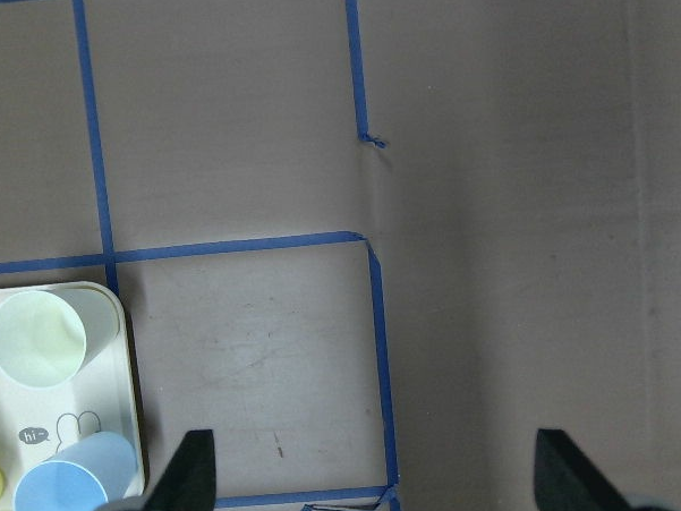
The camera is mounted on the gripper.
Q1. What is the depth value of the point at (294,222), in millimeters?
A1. 476 mm

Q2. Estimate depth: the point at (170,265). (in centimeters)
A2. 48 cm

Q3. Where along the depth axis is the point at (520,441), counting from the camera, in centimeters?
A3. 49 cm

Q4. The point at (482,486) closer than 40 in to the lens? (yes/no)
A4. yes

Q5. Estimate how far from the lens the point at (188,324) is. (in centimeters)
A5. 49 cm

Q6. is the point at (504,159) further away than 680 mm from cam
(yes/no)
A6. no

